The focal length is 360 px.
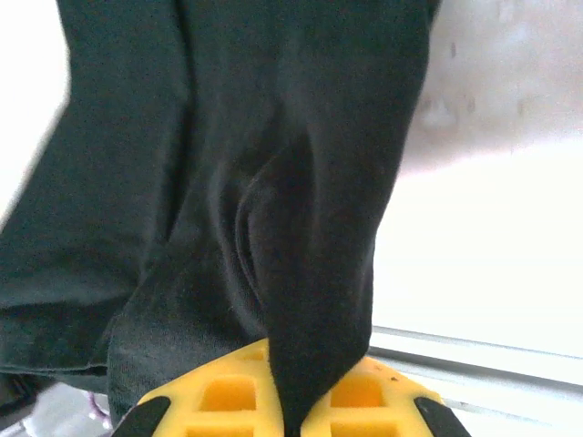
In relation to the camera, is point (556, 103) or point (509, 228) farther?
point (509, 228)

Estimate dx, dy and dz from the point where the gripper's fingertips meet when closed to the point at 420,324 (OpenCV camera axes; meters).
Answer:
(0.071, 0.021, 0.105)

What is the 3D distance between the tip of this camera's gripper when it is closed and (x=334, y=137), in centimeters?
9.4

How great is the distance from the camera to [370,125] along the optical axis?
0.152 meters

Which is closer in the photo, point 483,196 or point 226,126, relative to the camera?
point 483,196

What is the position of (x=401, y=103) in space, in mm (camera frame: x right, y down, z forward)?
(48, -52, 156)

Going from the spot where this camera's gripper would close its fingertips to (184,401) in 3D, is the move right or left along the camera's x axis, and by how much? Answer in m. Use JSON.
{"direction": "left", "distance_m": 0.019}

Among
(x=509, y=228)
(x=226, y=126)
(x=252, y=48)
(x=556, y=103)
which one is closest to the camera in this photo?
(x=556, y=103)

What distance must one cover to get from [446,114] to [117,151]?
0.217 m

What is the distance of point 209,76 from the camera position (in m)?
0.210

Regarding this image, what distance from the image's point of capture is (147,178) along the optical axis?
0.250 m

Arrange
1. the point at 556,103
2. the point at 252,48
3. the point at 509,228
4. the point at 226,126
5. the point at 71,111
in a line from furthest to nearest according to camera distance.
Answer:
the point at 71,111
the point at 226,126
the point at 252,48
the point at 509,228
the point at 556,103

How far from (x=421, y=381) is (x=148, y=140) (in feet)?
0.761

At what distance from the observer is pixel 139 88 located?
23.6 centimetres

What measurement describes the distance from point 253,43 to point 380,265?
0.138 metres

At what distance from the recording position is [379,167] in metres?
0.143

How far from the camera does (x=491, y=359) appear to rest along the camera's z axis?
183mm

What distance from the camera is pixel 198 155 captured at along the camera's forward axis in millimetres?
232

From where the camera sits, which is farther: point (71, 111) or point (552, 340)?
point (71, 111)

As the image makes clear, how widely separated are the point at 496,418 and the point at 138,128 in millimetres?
278

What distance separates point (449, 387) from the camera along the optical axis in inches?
7.81

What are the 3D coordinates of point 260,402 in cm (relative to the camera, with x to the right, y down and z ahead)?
(-0.5, 3.2, 6.3)

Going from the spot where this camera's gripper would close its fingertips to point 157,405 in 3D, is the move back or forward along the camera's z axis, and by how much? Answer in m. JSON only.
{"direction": "back", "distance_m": 0.032}

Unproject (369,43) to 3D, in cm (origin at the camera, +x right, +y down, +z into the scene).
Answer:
(3.4, -7.8, 15.5)

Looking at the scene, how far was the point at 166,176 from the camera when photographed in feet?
0.795

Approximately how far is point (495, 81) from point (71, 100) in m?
0.277

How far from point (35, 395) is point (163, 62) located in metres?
0.329
